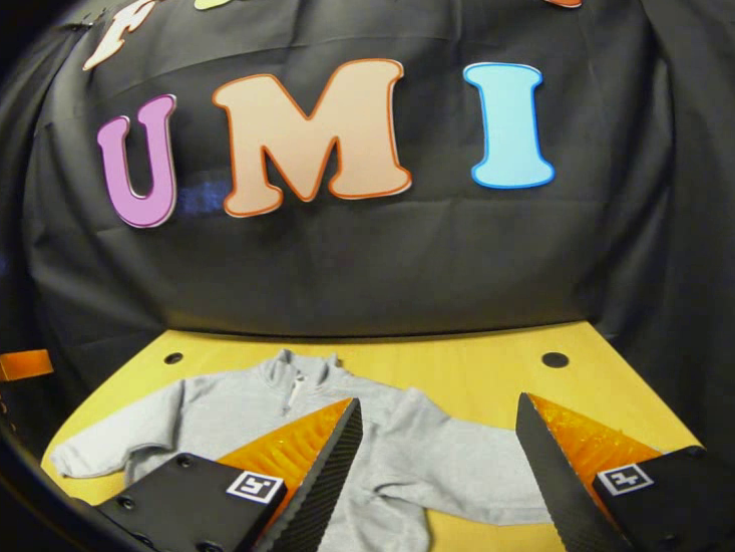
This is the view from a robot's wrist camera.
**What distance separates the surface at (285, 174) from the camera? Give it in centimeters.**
I'd say 57.5 centimetres.

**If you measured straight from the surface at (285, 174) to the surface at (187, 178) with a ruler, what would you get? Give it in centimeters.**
23.2 centimetres or so.

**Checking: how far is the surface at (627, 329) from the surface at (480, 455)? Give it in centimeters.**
About 59.4 centimetres apart.

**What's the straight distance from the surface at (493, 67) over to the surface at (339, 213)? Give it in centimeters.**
The distance is about 45.9 centimetres.

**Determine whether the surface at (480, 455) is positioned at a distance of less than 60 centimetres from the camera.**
Yep

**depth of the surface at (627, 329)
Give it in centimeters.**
The surface at (627, 329) sits about 61.7 centimetres away.

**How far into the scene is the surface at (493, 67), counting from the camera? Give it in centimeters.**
It's 47.9 centimetres away.

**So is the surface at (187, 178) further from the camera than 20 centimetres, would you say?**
Yep

